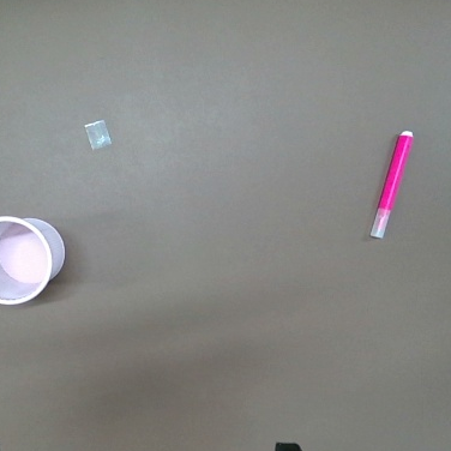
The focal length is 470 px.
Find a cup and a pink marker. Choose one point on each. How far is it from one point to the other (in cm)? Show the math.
Cup: pixel (13, 254), depth: about 55.4 cm
Pink marker: pixel (402, 149), depth: about 55.8 cm
Gap across the image: about 48.4 cm
Depth gap = 55.8 - 55.4 = 0.4 cm
Total distance = sqrt(gap across the image^2 + depth gap^2) = sqrt(48.4^2 + 0.4^2) = 48.4 cm
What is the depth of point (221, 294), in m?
0.582
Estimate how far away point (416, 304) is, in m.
0.596
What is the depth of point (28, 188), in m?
0.551
